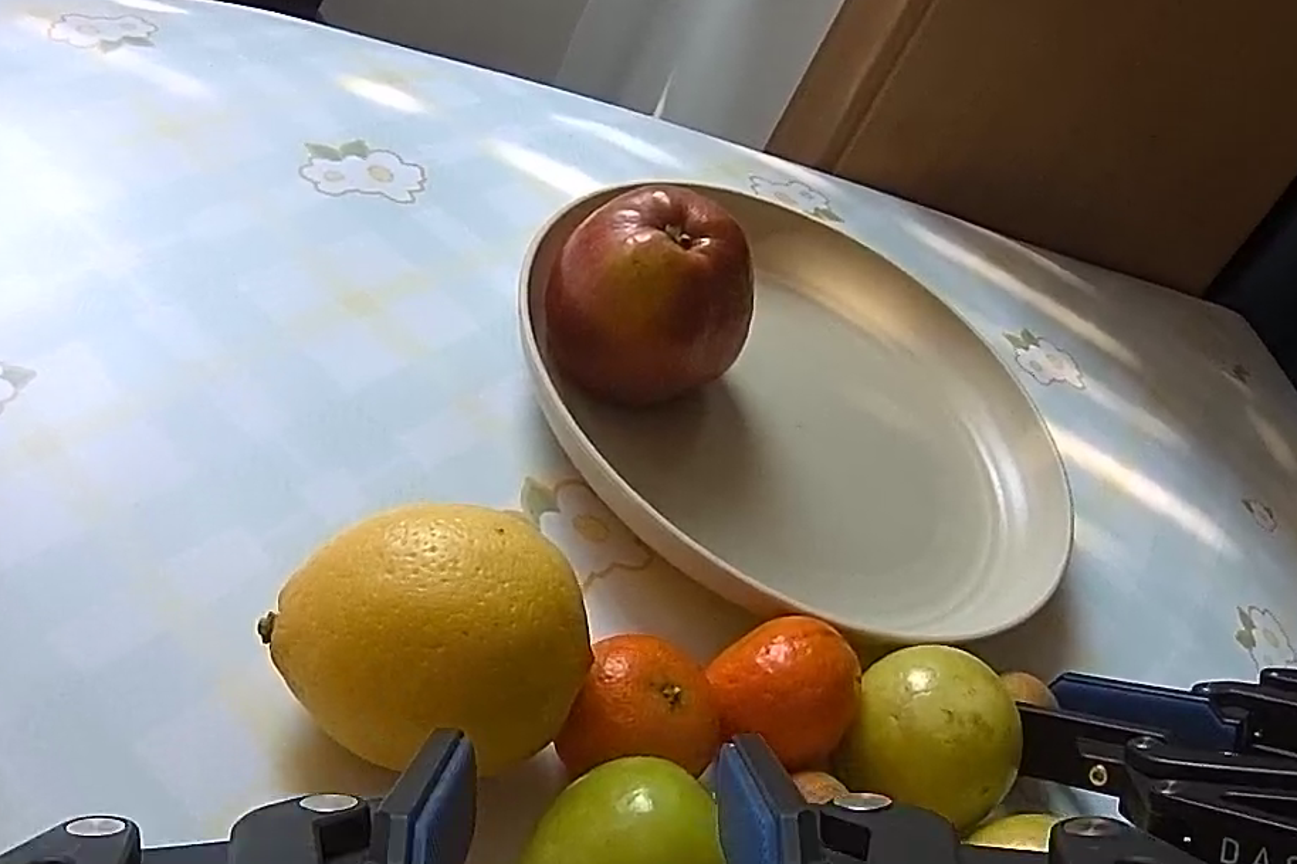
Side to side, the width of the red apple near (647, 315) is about 5.9 centimetres.
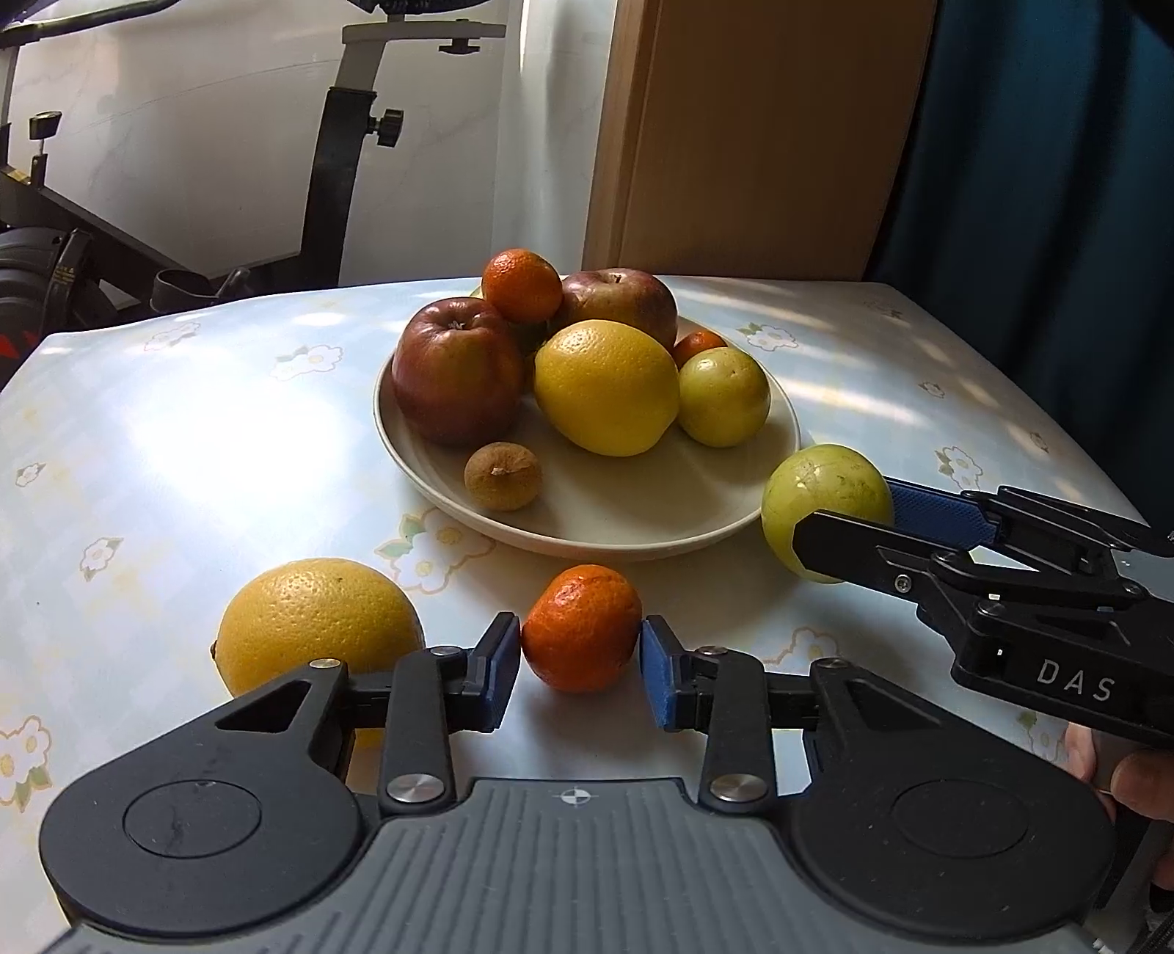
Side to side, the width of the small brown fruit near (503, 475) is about 2.9 centimetres.
